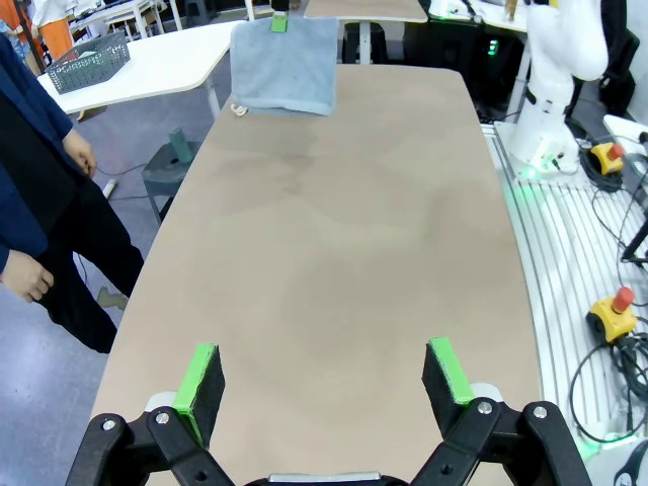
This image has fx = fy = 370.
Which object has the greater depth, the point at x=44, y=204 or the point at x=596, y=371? The point at x=44, y=204
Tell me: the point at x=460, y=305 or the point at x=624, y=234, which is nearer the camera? The point at x=460, y=305
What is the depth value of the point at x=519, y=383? 15.9 inches
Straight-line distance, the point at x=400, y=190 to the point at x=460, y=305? 9.1 inches
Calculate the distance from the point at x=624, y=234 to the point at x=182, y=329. 38.7 inches
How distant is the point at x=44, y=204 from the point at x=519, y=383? 39.0 inches
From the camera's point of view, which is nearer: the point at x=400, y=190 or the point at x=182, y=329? The point at x=182, y=329
